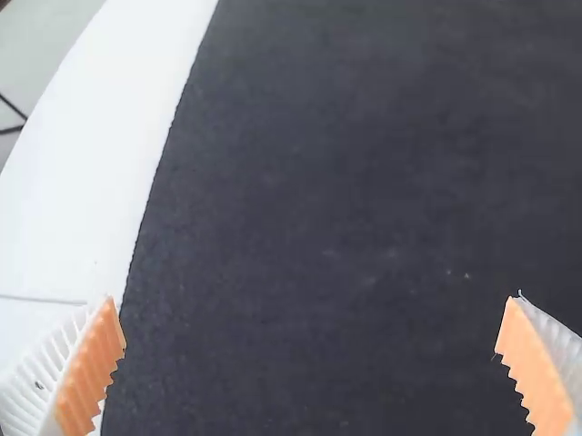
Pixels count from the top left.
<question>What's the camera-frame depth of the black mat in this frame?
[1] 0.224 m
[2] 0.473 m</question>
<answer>[2]</answer>
